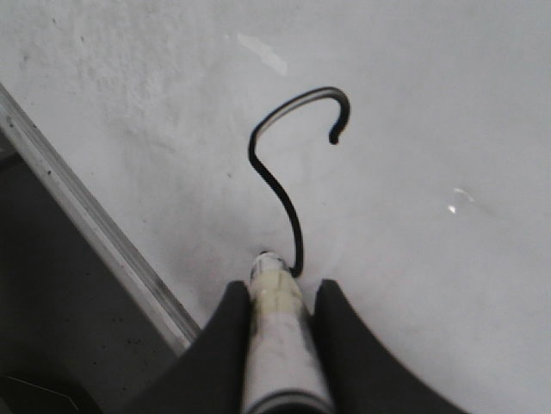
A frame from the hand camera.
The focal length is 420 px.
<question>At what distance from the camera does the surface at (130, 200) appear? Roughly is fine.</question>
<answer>It's 22 centimeters away.</answer>
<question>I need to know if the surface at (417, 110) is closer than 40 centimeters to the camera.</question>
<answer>yes</answer>
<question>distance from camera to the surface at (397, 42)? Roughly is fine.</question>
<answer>That's 16 centimeters.</answer>
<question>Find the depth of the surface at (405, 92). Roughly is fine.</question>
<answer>Close to 16 centimeters.</answer>
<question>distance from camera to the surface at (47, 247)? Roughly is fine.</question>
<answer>Looks like 107 centimeters.</answer>
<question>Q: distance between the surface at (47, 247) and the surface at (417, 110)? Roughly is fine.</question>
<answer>Straight line: 112 centimeters.</answer>
